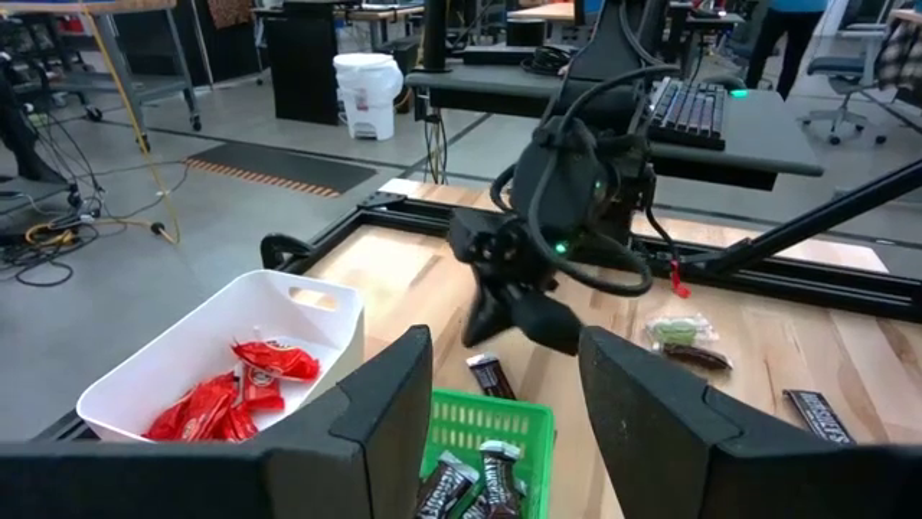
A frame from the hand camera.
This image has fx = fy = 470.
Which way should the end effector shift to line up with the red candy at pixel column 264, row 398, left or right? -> My answer: left.
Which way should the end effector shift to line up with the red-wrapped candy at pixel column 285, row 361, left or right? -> My answer: left.
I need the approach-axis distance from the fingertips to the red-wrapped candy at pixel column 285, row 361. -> 27.8 centimeters in the pointing direction.
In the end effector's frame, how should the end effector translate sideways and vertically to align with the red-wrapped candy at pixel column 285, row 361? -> The gripper should go 17.8 centimeters to the left and 17.7 centimeters down.
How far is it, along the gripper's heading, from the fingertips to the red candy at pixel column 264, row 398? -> 24.9 centimeters along the approach axis.
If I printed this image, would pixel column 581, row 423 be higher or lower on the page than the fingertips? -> Pixel column 581, row 423 is lower in the image.
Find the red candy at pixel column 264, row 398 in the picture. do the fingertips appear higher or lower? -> The fingertips are higher in the picture.
